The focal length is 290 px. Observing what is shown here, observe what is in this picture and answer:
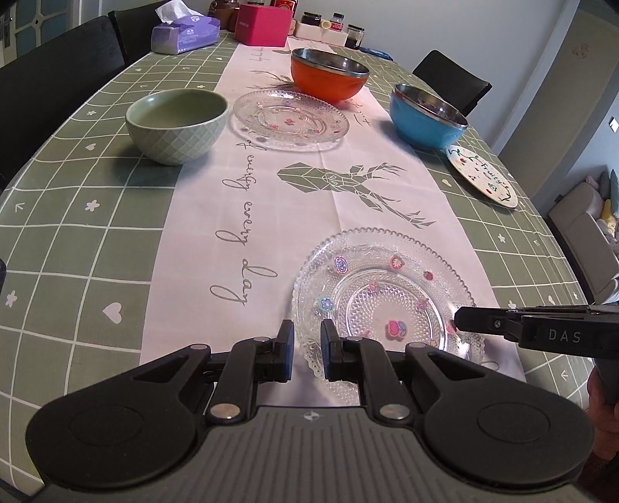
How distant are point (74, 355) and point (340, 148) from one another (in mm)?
333

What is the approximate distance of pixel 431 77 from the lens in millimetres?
802

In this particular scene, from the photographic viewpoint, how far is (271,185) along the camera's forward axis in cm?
25.5

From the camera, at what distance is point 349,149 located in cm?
33.2

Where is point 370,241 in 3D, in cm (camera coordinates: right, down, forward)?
(4.7, -1.3, 22.1)

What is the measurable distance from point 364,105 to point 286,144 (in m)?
0.24

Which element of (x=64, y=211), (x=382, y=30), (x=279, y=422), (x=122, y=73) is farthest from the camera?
(x=382, y=30)

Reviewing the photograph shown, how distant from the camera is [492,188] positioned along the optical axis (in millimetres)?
383

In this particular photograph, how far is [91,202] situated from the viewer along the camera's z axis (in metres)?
0.19

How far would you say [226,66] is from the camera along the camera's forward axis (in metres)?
0.46

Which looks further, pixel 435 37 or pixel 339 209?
pixel 435 37

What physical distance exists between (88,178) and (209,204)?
13.3 cm

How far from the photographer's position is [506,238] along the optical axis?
314mm

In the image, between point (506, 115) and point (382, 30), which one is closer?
point (382, 30)

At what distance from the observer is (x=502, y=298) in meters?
0.24

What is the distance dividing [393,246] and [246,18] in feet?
2.49

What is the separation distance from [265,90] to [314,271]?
13.90 inches

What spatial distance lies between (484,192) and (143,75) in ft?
1.98

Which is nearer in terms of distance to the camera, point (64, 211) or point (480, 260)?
point (64, 211)

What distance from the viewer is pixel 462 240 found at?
0.919ft

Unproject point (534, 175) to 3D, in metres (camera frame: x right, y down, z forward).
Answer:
(2.031, -0.746, 1.940)

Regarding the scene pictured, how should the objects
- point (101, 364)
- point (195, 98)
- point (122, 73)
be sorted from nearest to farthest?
point (101, 364), point (195, 98), point (122, 73)

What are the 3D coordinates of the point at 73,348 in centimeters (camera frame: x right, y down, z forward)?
(-14.6, 5.6, 12.6)
